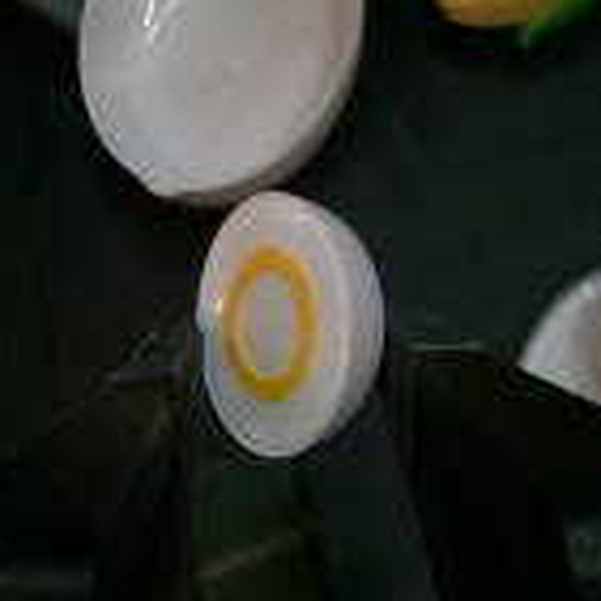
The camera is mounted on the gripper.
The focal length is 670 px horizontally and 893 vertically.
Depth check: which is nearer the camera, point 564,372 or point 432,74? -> I'd say point 564,372.
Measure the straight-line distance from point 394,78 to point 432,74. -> About 1.6cm.
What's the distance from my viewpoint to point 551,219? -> Depth: 26.3cm.
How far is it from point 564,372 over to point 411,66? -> Around 11.4cm.
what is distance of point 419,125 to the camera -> Point 419,125 sits about 28.2cm away.
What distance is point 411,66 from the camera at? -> Its depth is about 28.8cm.
